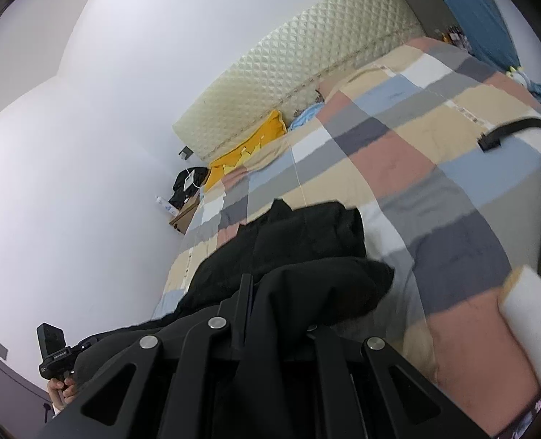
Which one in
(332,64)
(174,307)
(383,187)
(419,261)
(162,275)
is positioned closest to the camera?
(419,261)

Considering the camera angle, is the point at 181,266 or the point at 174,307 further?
the point at 181,266

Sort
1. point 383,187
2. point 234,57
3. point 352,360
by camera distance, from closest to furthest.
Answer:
point 352,360, point 383,187, point 234,57

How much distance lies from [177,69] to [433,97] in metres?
1.478

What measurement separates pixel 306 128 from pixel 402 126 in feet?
1.668

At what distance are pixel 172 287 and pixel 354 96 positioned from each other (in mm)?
1197

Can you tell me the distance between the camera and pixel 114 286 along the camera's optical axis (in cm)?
118.4

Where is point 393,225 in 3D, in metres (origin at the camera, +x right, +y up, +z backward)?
(0.253, -0.012, -0.408)

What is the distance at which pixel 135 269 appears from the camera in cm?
135.7

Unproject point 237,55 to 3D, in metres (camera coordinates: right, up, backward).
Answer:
(-0.191, 1.004, -1.077)

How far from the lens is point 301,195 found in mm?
725

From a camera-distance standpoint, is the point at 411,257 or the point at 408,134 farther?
the point at 408,134

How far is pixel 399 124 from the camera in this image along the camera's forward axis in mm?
579

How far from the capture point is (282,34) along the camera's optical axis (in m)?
0.895

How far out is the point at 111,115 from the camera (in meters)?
1.427

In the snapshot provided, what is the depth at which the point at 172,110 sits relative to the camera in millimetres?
1406

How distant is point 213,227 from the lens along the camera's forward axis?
3.414ft

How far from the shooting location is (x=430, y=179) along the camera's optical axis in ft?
1.318

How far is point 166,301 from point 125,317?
2.017ft

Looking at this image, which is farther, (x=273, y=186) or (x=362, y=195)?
(x=273, y=186)

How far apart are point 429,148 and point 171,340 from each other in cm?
63.2

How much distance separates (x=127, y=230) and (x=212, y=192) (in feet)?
2.500

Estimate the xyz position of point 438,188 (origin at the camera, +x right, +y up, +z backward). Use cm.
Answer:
(36.0, 6.7, -37.5)
